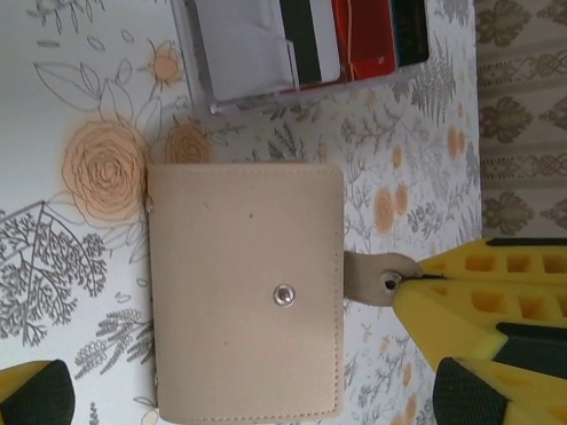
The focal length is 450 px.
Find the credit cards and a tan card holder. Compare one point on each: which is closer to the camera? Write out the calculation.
Credit cards: pixel (330, 9), depth ≈ 19.5 cm
Tan card holder: pixel (250, 291), depth ≈ 17.5 cm
Depths: 17.5 < 19.5
Closer: tan card holder
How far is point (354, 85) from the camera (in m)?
0.217
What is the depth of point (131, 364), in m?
0.179
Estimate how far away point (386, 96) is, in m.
0.374
